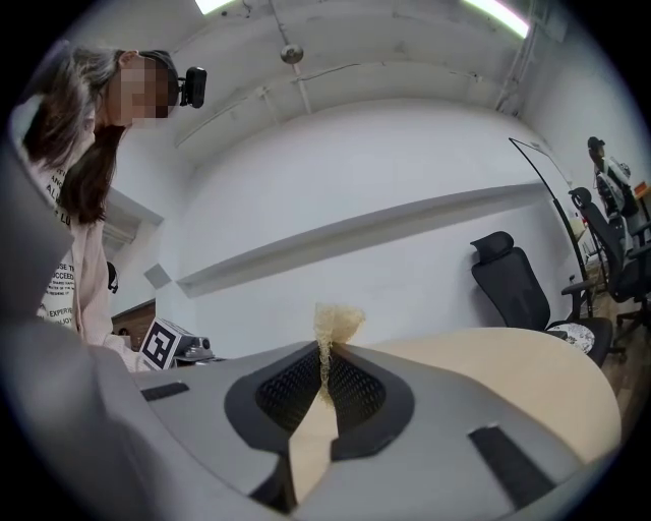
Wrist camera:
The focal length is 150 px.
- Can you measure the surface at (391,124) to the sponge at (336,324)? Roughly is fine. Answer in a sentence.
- A straight line from the surface at (391,124) to the sponge at (336,324) would be 177 centimetres long.
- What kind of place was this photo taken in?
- It was taken in an indoor room with white walls, like an office or lab.
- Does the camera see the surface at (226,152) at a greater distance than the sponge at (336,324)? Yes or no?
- Yes.
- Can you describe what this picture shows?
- A fisheye view from a gripper shows its two dark jaws at a yellowish, spongy-looking object above a pale table, with a long-haired person wearing a head-mounted device on the left and black office chairs on the right.
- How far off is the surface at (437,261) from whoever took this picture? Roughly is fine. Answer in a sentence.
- The surface at (437,261) is at a depth of 87 centimetres.
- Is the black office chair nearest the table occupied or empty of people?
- No one is sitting in it.
